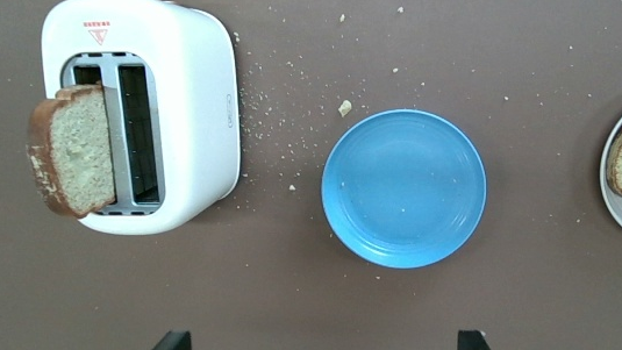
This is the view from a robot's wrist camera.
The distance between the lens and the toaster is 15.4 in.
The depth of the blue plate is 22.0 in.
Edge to edge, the blue plate spans 7.8 in.
The estimated length of the slice at (68, 125) is 4.1 in.
